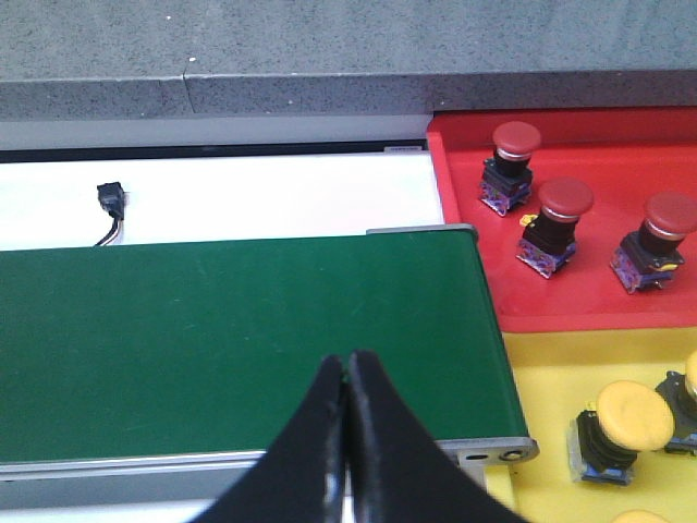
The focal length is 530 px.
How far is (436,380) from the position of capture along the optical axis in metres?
0.305

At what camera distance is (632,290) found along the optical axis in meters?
0.413

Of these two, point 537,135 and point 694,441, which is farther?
point 537,135

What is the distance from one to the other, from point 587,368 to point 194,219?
1.129ft

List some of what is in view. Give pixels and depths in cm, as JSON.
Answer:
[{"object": "red tray", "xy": [589, 300], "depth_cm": 41.7}, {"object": "green belt", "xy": [218, 328], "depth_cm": 33.0}, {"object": "small black connector", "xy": [111, 202], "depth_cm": 48.5}, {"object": "yellow tray", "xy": [545, 380], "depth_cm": 37.5}]

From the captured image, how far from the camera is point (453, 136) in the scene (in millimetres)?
521

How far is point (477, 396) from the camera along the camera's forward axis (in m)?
0.298

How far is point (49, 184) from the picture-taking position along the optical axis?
52.2 cm

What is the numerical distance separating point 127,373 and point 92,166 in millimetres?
301

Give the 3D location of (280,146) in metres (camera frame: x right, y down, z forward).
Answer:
(-0.067, -0.105, 0.552)

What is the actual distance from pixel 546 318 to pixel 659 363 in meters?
0.087

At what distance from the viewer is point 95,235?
47.7 cm

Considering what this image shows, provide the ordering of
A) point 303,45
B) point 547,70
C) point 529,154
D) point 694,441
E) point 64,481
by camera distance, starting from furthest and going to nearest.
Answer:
point 303,45 > point 547,70 > point 529,154 > point 694,441 > point 64,481

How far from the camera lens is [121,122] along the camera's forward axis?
0.515 metres

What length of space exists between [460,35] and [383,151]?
0.420 ft

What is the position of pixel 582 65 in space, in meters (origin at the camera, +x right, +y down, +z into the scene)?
(0.203, -0.157, 0.465)

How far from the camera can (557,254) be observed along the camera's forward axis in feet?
1.355

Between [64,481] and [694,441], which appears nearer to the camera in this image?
[64,481]
